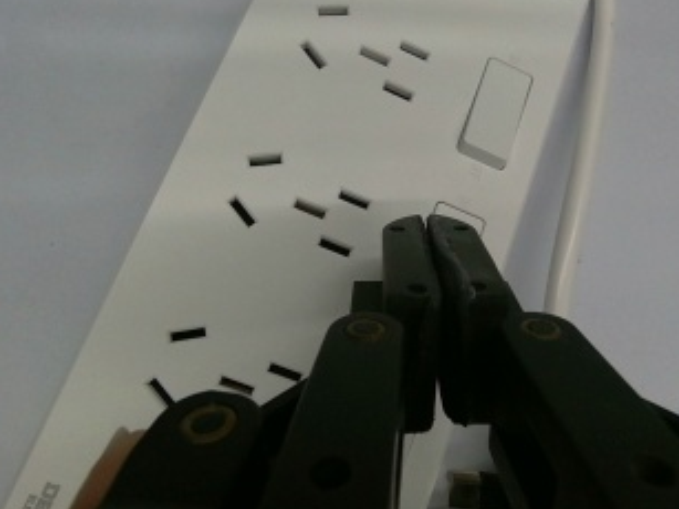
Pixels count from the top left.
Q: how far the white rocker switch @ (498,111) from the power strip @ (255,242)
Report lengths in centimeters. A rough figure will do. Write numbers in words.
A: seven centimetres
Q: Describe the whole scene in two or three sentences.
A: A black gripper reaches in from the bottom of the view, its jaws close together over a white power strip. The strip has groups of dark slots and rocker switches, and it lies on a plain, pale bluish-grey surface. A white cable runs down the right side.
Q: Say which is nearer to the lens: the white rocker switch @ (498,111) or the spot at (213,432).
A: the spot at (213,432)
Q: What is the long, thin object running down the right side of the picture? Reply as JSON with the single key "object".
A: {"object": "white cable"}
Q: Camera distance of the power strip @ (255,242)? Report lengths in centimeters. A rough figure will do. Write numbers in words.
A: twelve centimetres
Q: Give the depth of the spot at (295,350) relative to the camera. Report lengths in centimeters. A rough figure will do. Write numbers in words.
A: eleven centimetres
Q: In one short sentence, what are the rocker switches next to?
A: They are next to the groups of socket slots, on their right.
